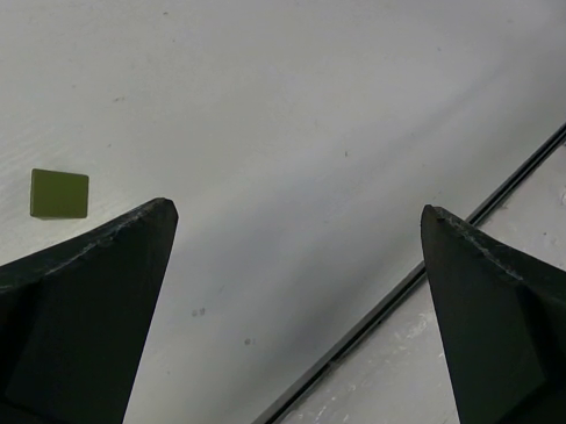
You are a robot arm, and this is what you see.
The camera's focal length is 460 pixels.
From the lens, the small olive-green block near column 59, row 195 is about 0.287 meters away.
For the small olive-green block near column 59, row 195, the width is 0.036 meters.
